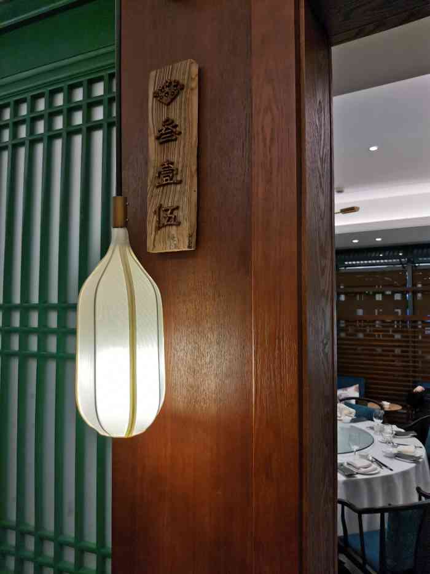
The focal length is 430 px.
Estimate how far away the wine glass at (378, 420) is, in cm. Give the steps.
Edges: (378, 408), (377, 434)
Physical size ≈ 19.0 cm
Apparent size = sqrt((378 - 377)^2 + (434 - 408)^2) = 26 px
Distance from the camera = focal length * physical size / apparent size = 430 * 19.0 / 26 = 314.2 cm
